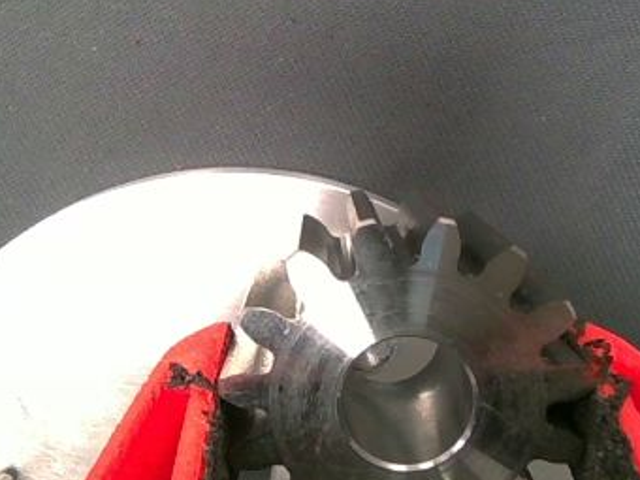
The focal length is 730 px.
The shiny steel smaller gear at (x=409, y=400) is at a depth of 84 millimeters.
From the lens, the point at (x=83, y=351) is about 135 millimeters away.
The straight-line distance between the shiny steel smaller gear at (x=409, y=400) and the point at (x=191, y=275) is 60 millimeters.
The depth of the point at (x=191, y=275) is 133 millimeters.
Comparing how far the point at (x=439, y=260) and the point at (x=80, y=196) are from the camera, the nearer is the point at (x=439, y=260).
The point at (x=345, y=465) appears at a camera distance of 82 millimeters.
